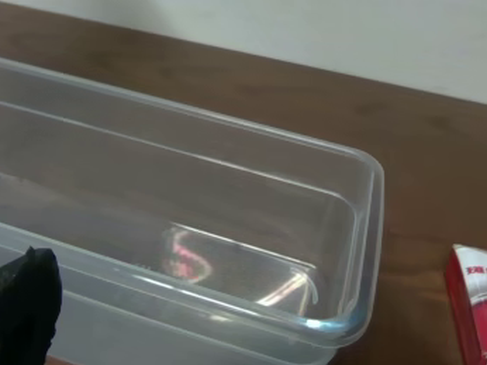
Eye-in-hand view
1. How big is the gap between the gripper tips and the container at 206,214? Use inches. Return JSON.
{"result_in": 10.3}
